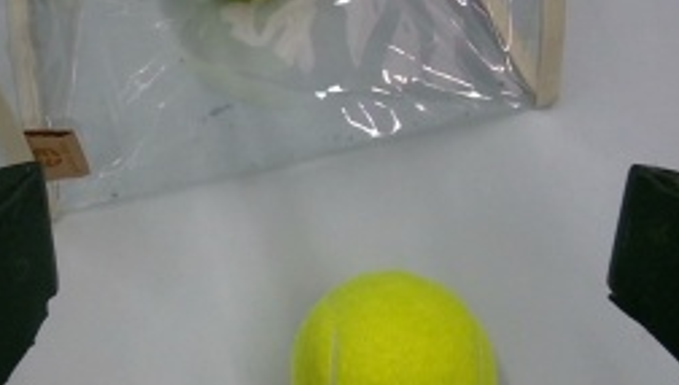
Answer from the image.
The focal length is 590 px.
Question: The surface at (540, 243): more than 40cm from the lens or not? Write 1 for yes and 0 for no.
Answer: 0

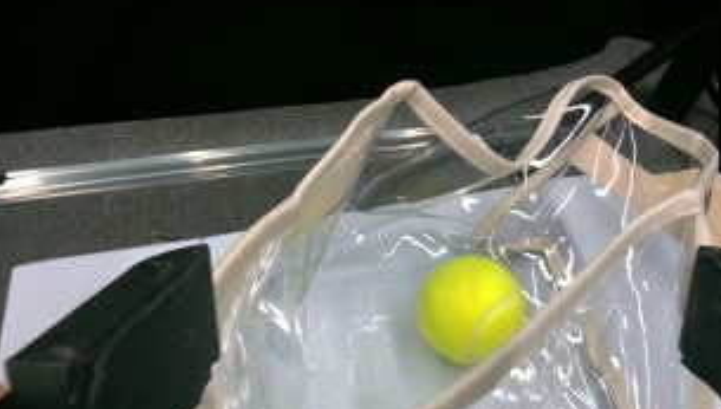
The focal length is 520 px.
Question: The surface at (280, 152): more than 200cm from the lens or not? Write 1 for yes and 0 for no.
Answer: 0

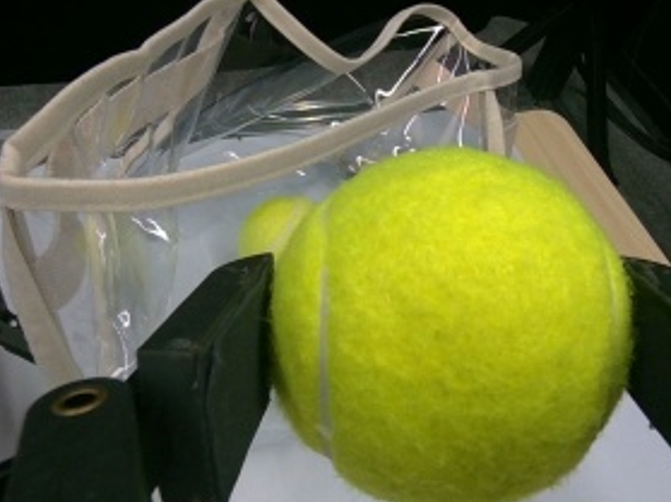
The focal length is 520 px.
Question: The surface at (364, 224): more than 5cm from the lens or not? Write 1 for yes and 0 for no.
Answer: 1

